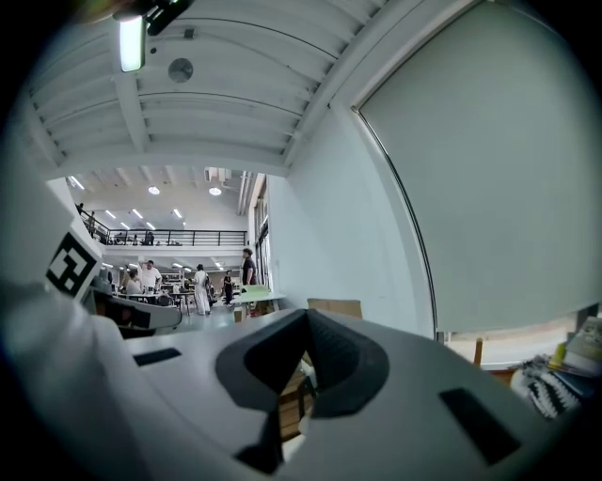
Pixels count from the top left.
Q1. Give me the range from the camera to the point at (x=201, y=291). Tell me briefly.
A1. 388 centimeters, roughly.

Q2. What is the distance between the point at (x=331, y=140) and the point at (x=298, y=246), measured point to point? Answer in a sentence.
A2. I get 111 centimeters.

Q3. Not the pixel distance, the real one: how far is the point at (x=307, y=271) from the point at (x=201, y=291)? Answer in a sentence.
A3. I'd say 433 centimeters.

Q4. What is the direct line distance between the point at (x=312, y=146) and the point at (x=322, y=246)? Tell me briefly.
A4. About 103 centimeters, straight-line.

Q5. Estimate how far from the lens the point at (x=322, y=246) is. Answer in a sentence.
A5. That's 120 centimeters.

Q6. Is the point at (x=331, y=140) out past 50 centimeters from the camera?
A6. yes

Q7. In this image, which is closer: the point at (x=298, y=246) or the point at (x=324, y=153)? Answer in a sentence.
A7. The closer one is the point at (x=324, y=153).

